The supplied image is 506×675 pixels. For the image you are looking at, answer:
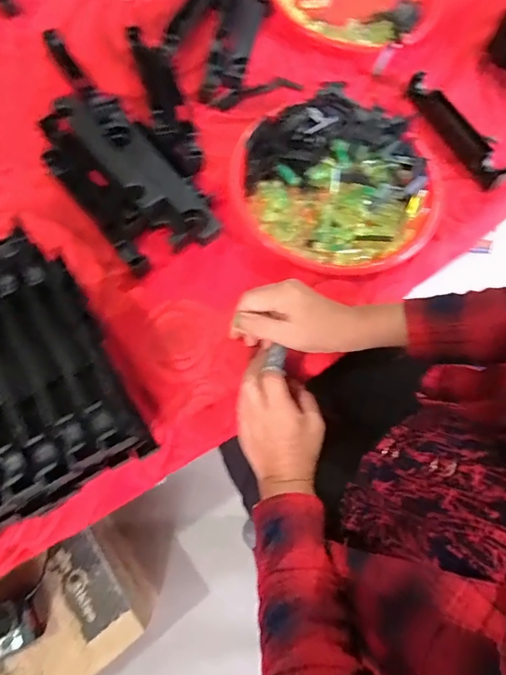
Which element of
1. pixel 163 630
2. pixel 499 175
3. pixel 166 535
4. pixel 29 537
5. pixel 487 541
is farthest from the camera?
pixel 166 535

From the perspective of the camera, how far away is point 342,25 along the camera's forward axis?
666 millimetres

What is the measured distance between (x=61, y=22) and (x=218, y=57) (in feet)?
0.779

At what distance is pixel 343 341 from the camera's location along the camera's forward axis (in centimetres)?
42.2

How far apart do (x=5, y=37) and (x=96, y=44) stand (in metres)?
0.130

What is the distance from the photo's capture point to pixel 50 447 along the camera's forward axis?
328 millimetres

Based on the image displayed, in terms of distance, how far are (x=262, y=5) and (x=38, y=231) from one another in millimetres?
479

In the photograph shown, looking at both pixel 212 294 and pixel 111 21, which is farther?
pixel 111 21

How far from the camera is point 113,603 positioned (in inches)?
25.78

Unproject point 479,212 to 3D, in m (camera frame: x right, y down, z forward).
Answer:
(0.293, -0.163, 0.570)

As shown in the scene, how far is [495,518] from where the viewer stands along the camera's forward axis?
24.0 centimetres

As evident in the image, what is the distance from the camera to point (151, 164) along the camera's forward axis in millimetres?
489

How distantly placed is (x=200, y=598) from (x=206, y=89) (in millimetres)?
879

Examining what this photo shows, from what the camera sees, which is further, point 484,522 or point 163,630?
point 163,630

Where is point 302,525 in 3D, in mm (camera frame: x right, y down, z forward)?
(46, 176, 403)

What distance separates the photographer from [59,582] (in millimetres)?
652

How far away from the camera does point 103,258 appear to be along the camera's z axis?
1.626 ft

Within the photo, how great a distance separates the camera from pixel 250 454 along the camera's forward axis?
460 mm

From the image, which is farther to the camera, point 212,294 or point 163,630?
point 163,630

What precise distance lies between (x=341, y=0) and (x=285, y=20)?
135 millimetres

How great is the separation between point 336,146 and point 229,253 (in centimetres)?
19.2

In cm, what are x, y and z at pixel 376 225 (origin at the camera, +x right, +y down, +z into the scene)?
(14.8, -13.6, 52.2)

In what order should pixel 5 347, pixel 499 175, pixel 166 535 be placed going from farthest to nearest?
pixel 166 535, pixel 499 175, pixel 5 347
